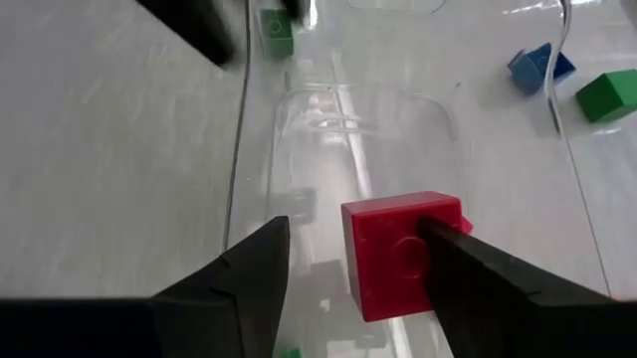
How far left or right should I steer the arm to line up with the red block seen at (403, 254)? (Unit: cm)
right by 1.3 cm
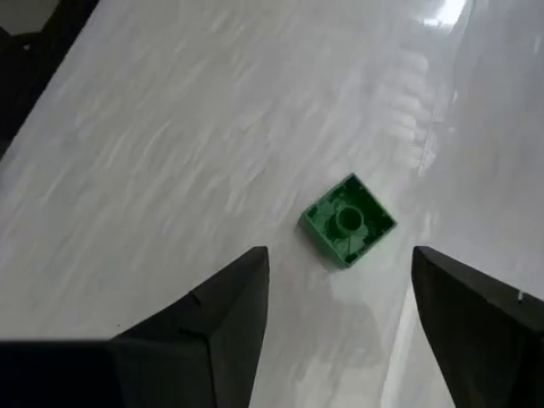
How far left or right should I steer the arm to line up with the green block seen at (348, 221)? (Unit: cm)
right by 1.1 cm
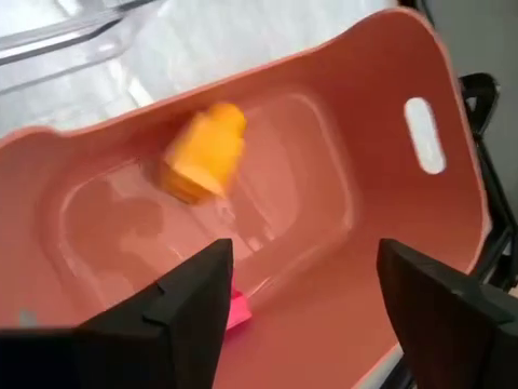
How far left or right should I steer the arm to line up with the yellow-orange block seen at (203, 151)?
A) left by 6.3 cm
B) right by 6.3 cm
A
